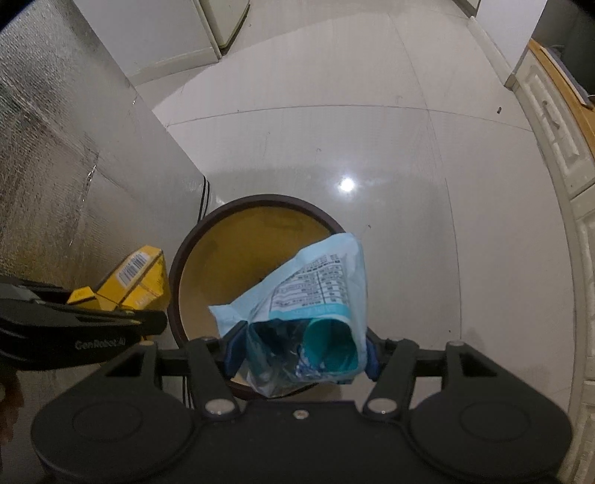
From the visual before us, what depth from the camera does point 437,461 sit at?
37 millimetres

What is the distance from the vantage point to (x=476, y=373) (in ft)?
0.234

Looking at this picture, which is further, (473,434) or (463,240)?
(463,240)

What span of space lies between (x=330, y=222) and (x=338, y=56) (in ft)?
2.540

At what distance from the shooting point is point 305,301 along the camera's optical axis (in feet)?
0.370

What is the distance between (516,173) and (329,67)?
0.663 metres

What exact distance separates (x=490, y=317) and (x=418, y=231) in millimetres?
266

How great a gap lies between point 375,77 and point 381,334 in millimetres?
744

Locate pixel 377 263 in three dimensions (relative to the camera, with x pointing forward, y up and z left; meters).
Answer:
(0.581, -0.011, -0.156)

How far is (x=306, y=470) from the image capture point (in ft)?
0.126

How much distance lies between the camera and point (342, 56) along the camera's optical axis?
0.751 meters

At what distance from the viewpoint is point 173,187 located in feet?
1.614

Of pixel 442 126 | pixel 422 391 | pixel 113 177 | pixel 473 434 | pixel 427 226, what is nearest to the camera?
pixel 473 434

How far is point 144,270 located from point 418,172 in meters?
0.630

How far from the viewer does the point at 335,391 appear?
1.688ft

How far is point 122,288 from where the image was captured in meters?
0.178

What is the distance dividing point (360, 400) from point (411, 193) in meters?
0.475

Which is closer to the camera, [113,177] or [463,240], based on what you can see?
[113,177]

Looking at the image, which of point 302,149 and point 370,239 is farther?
point 302,149

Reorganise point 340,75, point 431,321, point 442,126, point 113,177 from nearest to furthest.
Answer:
point 113,177 < point 431,321 < point 442,126 < point 340,75

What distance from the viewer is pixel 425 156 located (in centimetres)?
63.1

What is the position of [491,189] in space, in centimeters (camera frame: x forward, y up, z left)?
(59.2, 18.1, -49.3)

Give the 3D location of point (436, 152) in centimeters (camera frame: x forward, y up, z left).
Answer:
(63.1, 27.8, -34.5)
